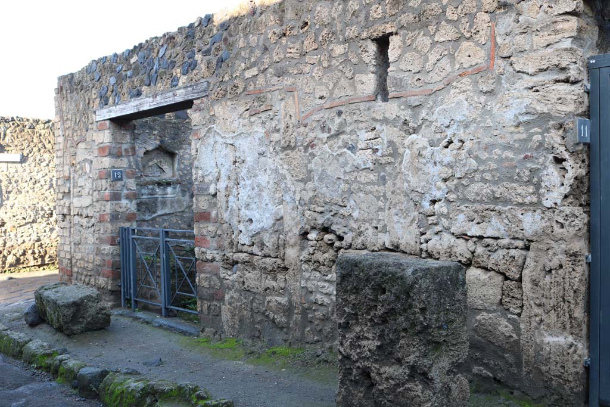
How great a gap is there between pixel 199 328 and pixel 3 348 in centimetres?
179

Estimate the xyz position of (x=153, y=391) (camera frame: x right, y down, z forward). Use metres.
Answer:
(-0.94, 1.17, 3.51)

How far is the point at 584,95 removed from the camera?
3.02 meters

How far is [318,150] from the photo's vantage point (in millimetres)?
4289

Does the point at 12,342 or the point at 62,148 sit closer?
the point at 12,342

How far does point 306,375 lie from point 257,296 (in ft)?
3.22

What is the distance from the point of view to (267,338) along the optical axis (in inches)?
188

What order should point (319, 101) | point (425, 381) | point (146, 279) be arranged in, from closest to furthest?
point (425, 381)
point (319, 101)
point (146, 279)

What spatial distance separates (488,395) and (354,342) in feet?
3.46

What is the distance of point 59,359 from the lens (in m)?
4.50

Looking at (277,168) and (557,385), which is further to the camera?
(277,168)

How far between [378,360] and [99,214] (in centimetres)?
515

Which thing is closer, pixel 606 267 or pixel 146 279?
pixel 606 267

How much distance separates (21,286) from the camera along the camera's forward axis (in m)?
8.62

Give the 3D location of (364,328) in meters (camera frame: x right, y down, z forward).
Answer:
(0.30, 0.62, 2.80)

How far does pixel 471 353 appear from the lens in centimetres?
346

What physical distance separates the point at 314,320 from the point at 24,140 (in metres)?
8.10

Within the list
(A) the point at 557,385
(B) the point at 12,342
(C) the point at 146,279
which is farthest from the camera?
(C) the point at 146,279

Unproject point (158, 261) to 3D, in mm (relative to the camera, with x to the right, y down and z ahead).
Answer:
(-1846, 737, 7102)

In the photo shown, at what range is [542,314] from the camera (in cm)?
310

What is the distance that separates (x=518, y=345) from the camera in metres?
3.21

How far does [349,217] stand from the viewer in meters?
4.11

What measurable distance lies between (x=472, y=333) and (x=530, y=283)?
505mm
